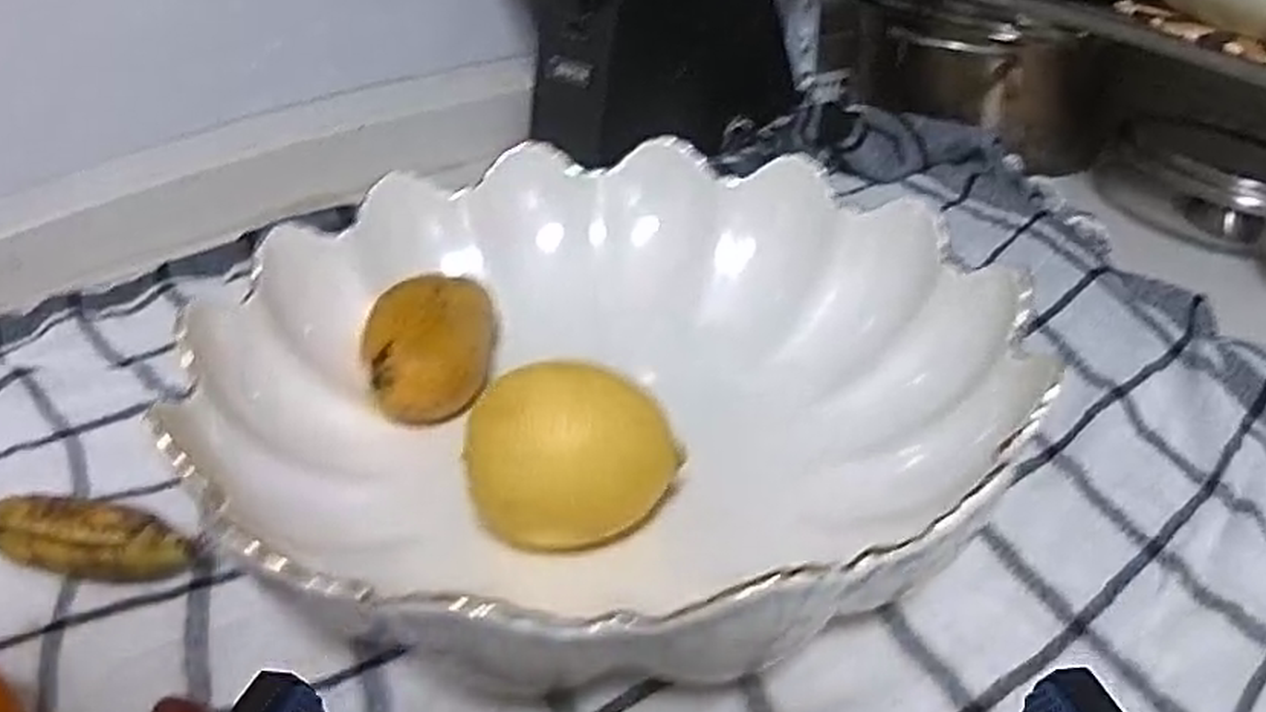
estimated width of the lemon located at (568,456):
60 millimetres.
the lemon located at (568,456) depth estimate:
258 millimetres.
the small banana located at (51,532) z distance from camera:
265 millimetres.
